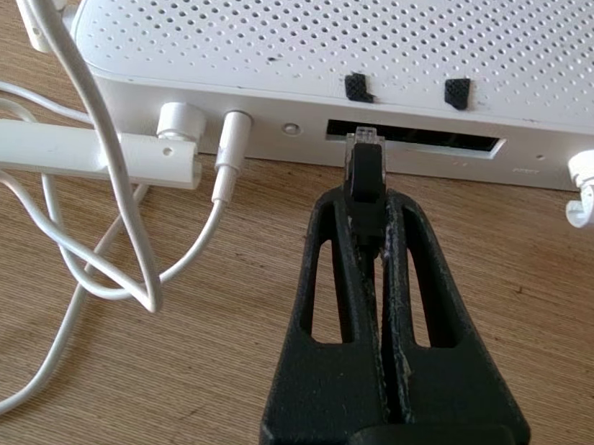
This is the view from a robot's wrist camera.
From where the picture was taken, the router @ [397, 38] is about 13.5 cm away.
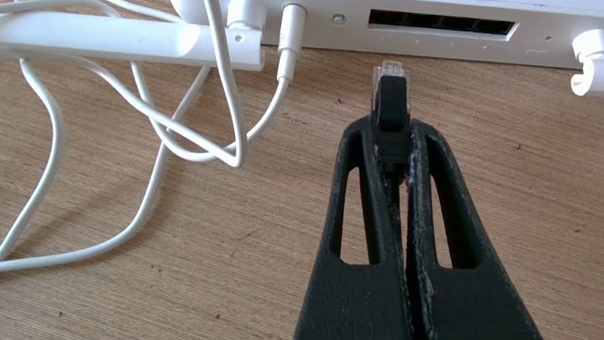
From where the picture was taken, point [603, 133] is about 15.6 cm away.
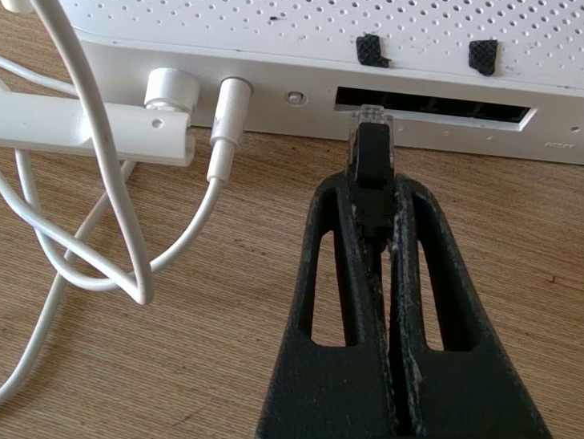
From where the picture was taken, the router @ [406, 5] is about 13.0 cm away.
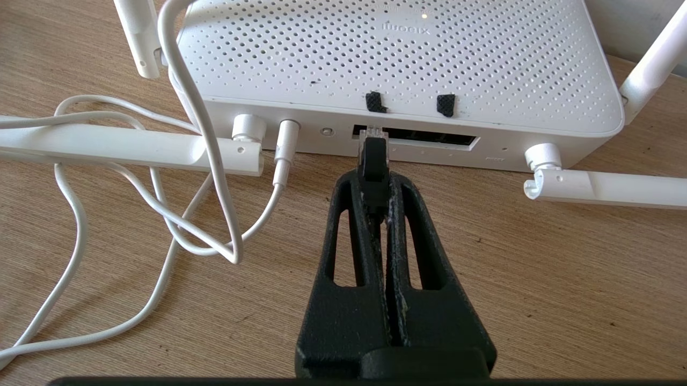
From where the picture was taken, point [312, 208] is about 15.3 cm away.
